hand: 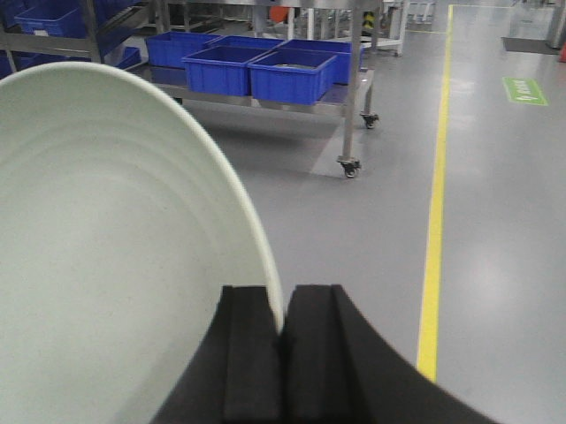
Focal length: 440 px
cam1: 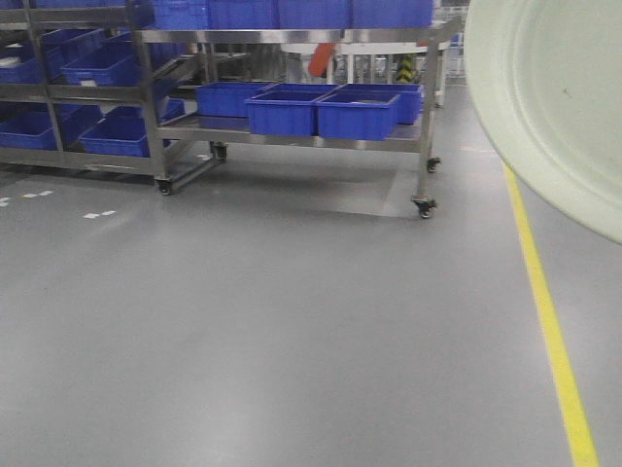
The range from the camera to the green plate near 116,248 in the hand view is 16 centimetres.
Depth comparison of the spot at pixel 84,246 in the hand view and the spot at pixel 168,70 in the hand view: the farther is the spot at pixel 168,70 in the hand view.
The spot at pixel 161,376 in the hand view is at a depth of 15 centimetres.
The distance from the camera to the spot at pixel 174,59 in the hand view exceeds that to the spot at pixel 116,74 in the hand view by 240 centimetres.
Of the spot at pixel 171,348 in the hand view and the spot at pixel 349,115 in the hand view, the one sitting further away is the spot at pixel 349,115 in the hand view.
